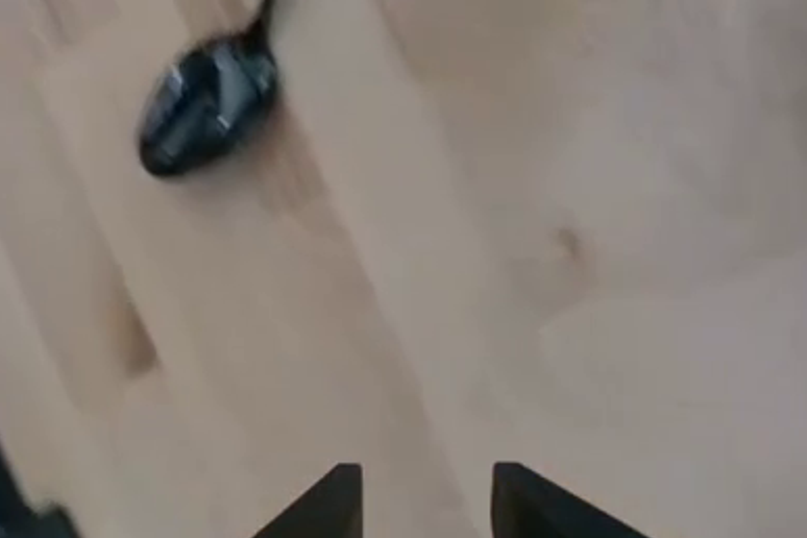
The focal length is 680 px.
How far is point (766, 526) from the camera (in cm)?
23.9
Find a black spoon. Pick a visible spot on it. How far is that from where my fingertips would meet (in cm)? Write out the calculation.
Where the fingertips would meet: at (425, 488), depth ≈ 10.9 cm
Black spoon: at (215, 96), depth ≈ 24.1 cm
Forward = object depth - fingertip depth = 24.1 - 10.9 = 13.2 cm
Right of the fingertips ≈ -6.2 cm
Down from the fingertips ≈ -11.7 cm
Straight-line distance = sqrt(forward^2 + right^2 + down^2) = sqrt(13.2^2 + (-6.2)^2 + (-11.7)^2) = 18.7 cm
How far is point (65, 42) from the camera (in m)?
0.27
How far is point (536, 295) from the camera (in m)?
0.24
